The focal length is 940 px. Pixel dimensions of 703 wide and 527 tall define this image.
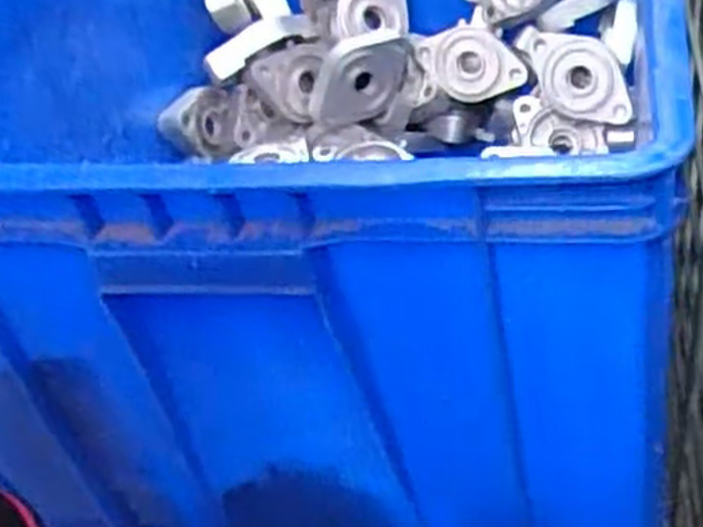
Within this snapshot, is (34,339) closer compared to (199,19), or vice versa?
(34,339)

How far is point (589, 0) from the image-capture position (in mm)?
761

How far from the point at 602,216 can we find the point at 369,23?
19.18 inches

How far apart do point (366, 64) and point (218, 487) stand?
0.386 m

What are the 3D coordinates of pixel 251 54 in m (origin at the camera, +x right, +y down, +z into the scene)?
(-0.079, -0.170, 0.775)

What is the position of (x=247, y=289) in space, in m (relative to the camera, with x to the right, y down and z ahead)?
(-0.043, 0.011, 0.416)

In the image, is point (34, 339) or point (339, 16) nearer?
point (34, 339)

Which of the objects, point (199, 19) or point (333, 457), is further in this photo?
point (199, 19)

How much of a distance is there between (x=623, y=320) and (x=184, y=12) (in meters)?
0.505

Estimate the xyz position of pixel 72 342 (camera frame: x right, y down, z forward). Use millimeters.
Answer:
(-134, 38, 490)

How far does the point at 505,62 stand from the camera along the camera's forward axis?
79.2 centimetres

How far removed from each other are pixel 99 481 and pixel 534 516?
24.8 centimetres

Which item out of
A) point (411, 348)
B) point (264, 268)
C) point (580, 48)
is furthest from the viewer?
point (580, 48)

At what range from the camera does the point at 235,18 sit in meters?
0.781

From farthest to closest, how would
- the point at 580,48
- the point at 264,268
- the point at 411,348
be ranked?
the point at 580,48
the point at 411,348
the point at 264,268

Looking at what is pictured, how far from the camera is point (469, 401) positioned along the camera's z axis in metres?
0.467

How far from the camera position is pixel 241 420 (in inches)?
20.06

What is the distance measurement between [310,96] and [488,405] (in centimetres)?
41.2

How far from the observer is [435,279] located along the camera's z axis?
0.412m

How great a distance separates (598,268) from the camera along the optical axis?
15.13 inches

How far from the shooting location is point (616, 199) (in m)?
0.352

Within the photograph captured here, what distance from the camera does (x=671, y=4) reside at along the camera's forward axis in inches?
16.61

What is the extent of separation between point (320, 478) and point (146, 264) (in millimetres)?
176
